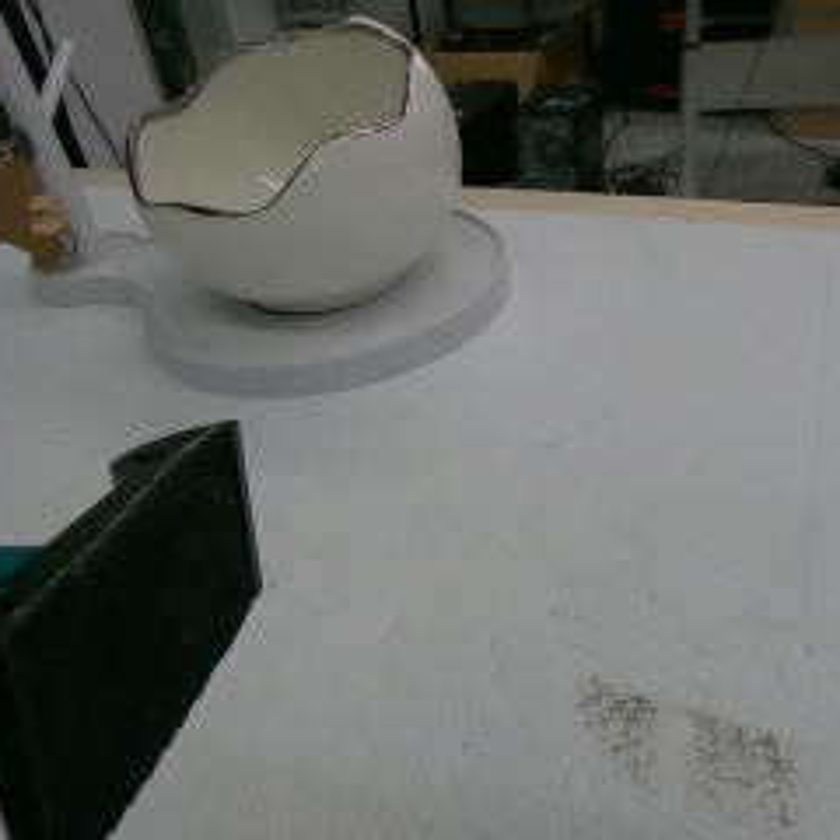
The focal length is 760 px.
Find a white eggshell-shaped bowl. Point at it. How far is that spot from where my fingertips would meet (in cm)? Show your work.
Where the fingertips would meet: at (591, 463), depth ≈ 11.2 cm
White eggshell-shaped bowl: at (288, 246), depth ≈ 28.2 cm
Forward = object depth - fingertip depth = 28.2 - 11.2 = 17.0 cm
Right of the fingertips ≈ -9.9 cm
Down from the fingertips ≈ -7.0 cm
Total distance = √(forward² + right² + down²) = √(17.0² + (-9.9)² + (-7.0)²) = 20.9 cm
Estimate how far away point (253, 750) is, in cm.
18.1
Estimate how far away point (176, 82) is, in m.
2.196
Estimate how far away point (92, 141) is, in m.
1.735
